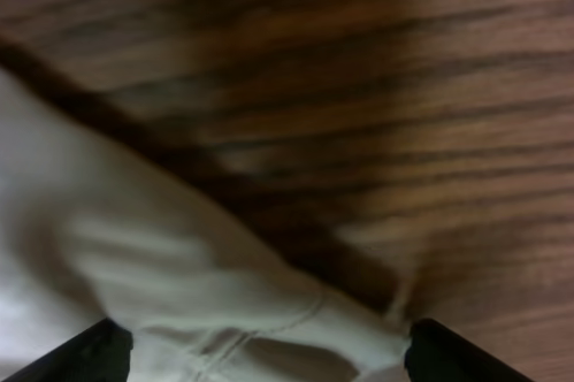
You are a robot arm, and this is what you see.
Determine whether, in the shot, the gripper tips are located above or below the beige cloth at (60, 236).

Below.

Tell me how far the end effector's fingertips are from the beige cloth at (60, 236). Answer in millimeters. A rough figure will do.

About 54 mm.

